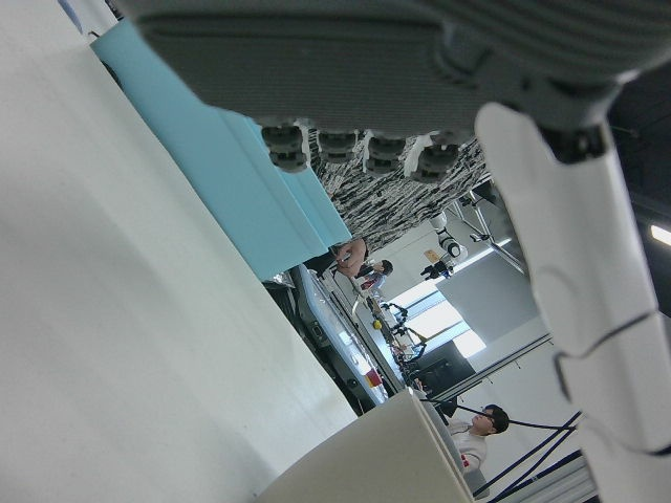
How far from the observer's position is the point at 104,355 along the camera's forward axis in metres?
0.217

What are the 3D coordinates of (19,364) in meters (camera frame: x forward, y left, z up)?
(0.169, 0.111, -0.040)

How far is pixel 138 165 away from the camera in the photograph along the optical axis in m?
0.397

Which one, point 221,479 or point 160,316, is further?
point 160,316

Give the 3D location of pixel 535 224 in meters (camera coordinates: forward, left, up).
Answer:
(0.079, -0.032, 0.004)

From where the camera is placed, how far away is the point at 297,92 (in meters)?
0.085

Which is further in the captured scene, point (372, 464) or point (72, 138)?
point (72, 138)

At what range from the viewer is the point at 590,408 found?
0.085 meters

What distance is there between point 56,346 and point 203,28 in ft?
0.542

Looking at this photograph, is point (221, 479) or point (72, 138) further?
point (72, 138)

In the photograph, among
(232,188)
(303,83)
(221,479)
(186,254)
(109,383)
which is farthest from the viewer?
(232,188)

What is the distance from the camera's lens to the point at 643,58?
0.198 ft

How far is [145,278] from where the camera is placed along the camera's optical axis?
0.297 meters

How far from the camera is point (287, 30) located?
73mm

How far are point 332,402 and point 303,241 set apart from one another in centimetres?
19.5

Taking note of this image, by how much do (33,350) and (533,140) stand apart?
0.185m

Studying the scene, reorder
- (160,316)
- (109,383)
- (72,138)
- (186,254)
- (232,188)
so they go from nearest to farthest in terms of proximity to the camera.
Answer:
1. (109,383)
2. (160,316)
3. (72,138)
4. (186,254)
5. (232,188)

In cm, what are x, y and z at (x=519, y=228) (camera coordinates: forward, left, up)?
(8.2, -3.1, 0.3)

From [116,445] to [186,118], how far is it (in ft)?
1.226

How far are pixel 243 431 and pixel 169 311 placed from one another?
8.9cm

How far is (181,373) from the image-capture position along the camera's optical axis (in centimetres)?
27.4

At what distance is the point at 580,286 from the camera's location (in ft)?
0.253

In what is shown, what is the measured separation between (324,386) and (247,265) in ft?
0.561
